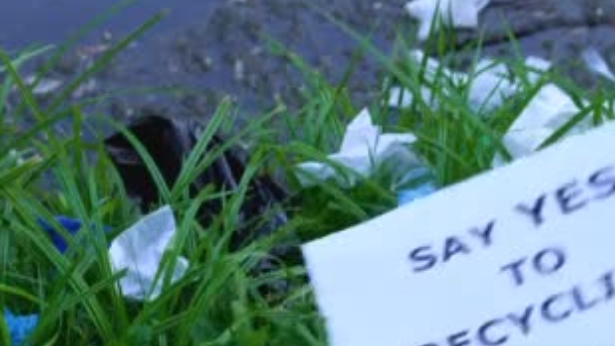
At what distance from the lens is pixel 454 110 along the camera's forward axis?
7.78ft

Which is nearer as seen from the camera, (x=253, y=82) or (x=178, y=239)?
(x=178, y=239)

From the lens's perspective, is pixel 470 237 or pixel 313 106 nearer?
pixel 470 237

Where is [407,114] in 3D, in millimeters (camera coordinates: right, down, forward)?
(195, -115, 2518)

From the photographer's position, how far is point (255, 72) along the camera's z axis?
11.2 ft

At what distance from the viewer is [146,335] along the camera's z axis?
1934mm

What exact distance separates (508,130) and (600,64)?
0.89m

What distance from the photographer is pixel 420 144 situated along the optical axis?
7.83 ft

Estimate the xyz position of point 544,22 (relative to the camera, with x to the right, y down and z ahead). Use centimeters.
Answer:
(66, -42, 355)

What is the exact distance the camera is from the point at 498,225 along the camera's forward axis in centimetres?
175

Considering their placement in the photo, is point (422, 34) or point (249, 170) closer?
point (249, 170)

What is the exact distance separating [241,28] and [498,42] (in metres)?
0.71

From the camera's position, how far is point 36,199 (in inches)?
86.7

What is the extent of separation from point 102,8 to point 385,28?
2.73 ft

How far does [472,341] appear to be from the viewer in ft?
5.57

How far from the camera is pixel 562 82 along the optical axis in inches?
100

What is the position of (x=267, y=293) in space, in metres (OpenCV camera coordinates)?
(-0.06, 0.20, 2.10)

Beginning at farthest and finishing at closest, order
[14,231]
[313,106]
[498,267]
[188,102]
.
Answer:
1. [188,102]
2. [313,106]
3. [14,231]
4. [498,267]

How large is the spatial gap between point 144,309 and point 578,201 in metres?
0.66

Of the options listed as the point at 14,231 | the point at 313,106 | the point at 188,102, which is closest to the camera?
the point at 14,231

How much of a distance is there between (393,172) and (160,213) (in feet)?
1.49

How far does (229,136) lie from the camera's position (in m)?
2.56

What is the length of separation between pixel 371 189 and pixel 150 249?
0.41 meters
